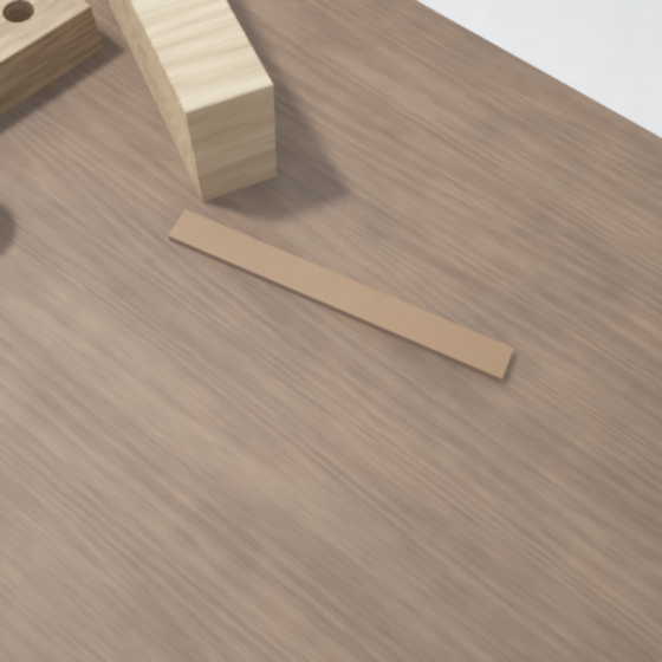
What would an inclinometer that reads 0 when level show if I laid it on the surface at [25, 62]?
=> 90 deg
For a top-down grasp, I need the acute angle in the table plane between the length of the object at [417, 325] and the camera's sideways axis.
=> 24 deg
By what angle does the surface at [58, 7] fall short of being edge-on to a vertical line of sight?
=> 90 deg
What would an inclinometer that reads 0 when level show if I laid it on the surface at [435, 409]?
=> 0 deg
